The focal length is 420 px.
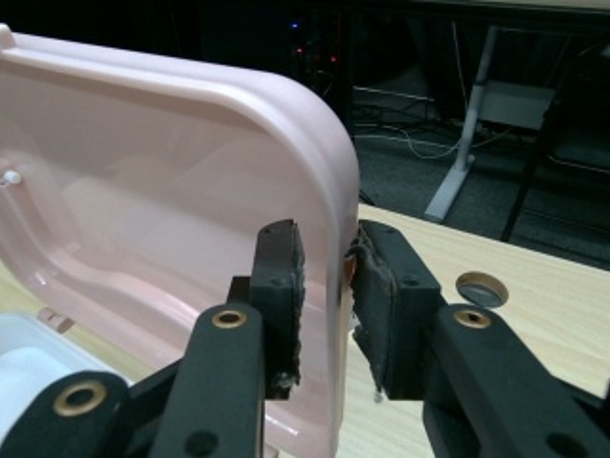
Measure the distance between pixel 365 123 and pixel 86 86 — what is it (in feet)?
6.89

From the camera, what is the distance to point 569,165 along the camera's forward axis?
104.2 centimetres

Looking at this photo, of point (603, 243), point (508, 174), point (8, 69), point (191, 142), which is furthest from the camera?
point (508, 174)

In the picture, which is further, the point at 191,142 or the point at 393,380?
the point at 191,142

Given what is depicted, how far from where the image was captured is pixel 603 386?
1.118ft

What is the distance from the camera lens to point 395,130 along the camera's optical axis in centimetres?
207.5

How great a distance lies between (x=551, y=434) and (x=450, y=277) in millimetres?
409

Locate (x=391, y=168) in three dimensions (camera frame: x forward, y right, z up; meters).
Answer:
(1.809, 0.373, 0.260)

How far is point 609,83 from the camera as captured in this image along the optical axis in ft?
3.03

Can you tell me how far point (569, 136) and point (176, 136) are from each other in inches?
47.93

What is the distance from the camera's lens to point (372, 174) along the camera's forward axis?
5.836 ft

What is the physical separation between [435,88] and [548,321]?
1.80 meters

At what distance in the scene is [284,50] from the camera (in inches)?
60.01

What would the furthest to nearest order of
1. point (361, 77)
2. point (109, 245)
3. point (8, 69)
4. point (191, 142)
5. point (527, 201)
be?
1. point (361, 77)
2. point (527, 201)
3. point (109, 245)
4. point (8, 69)
5. point (191, 142)

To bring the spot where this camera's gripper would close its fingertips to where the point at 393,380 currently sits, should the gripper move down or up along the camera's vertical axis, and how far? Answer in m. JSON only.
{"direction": "down", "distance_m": 0.022}

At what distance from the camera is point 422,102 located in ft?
7.03

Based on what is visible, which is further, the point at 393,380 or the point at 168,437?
the point at 393,380

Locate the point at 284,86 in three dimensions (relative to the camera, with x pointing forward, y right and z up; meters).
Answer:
(0.089, -0.004, 0.031)

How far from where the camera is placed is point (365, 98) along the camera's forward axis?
227.4cm

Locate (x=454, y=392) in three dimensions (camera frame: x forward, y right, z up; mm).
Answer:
(67, 24, -26)

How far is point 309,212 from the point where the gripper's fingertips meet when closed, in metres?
0.01

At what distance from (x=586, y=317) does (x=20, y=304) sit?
0.56m

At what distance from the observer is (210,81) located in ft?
0.29

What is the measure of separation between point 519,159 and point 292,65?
1.06 metres

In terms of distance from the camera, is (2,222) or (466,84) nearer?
(2,222)

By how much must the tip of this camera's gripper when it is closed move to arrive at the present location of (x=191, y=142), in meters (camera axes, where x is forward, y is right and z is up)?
(0.023, -0.042, 0.035)

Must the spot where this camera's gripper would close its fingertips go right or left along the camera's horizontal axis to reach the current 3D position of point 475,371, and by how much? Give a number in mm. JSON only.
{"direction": "right", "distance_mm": 19}
